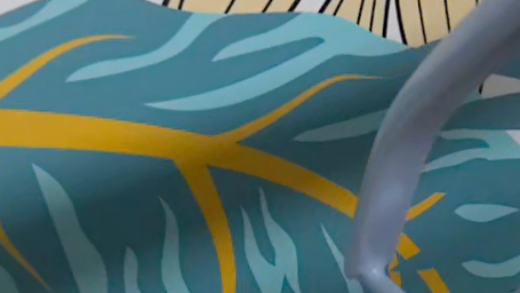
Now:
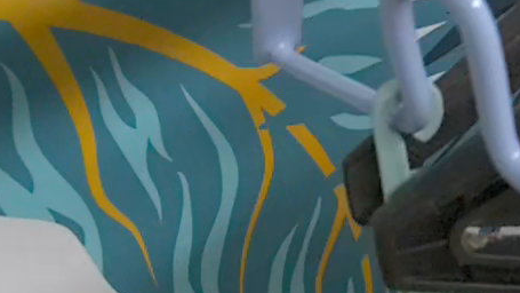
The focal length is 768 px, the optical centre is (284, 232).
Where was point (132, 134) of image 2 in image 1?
[270, 270]
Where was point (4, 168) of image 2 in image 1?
out of view
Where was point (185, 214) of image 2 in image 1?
out of view
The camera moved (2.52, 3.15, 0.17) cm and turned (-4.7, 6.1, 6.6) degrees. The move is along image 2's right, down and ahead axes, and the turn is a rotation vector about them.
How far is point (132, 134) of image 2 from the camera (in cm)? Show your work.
In image 1: (270, 270)
Lens distortion: small, but non-square pixels can throw off triangulation
Estimated depth ≈ 34.3 cm
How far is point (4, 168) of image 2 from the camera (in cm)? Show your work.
In image 1: out of view, so can't triangulate
Estimated depth ≈ 30.8 cm
